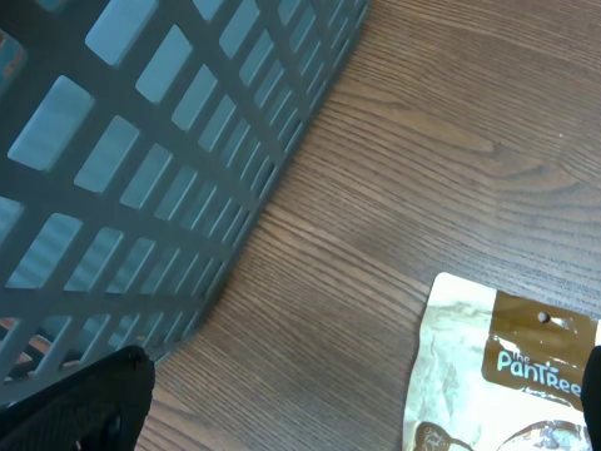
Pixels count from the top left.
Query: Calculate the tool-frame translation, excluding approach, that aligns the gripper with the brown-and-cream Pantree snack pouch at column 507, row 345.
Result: 3.8 in right / 4.5 in down
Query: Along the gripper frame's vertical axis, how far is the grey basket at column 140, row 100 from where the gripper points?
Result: 2.0 in up
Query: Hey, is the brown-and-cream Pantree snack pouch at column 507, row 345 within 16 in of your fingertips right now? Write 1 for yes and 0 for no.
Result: 1
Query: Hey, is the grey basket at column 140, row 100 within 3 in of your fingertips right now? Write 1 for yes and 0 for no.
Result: 0
